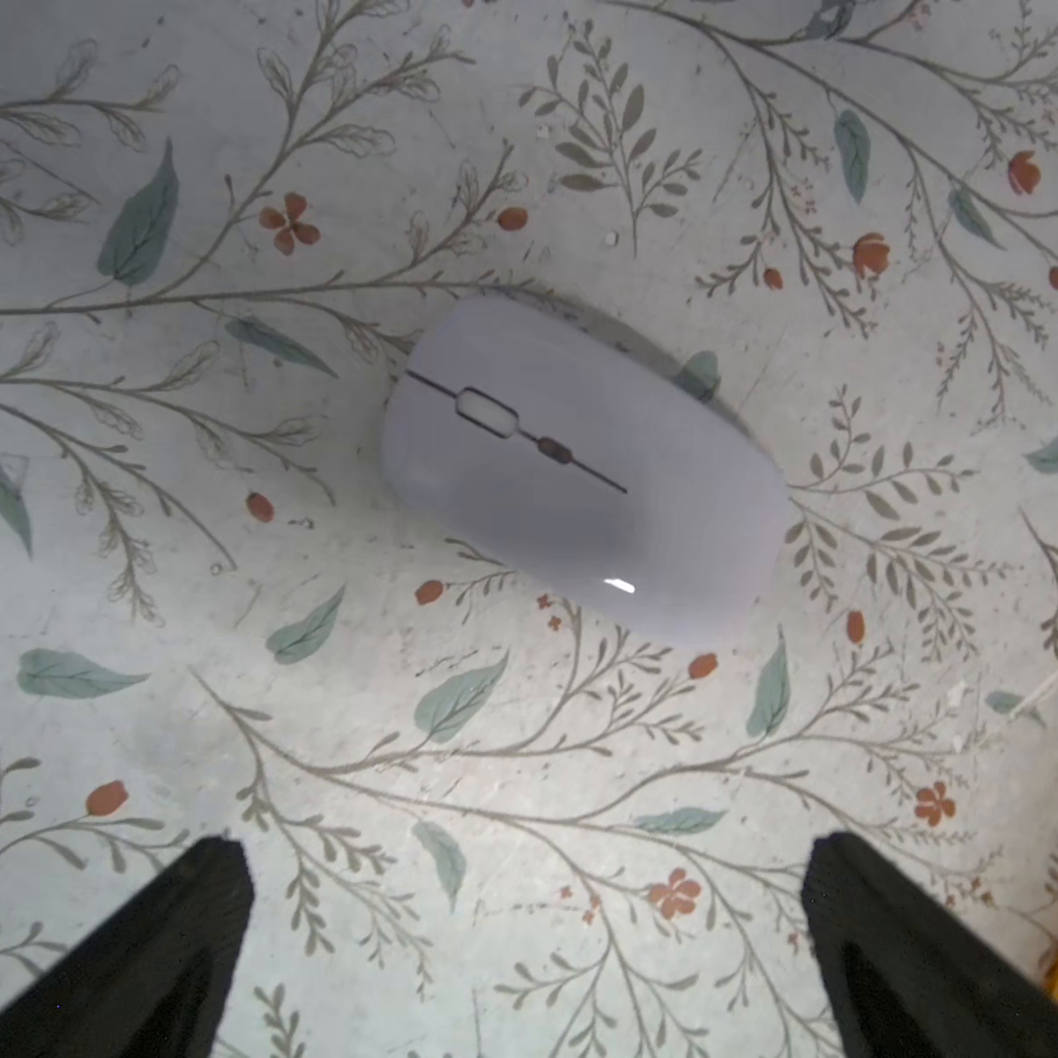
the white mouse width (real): 0.055m.
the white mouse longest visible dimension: 0.109m.
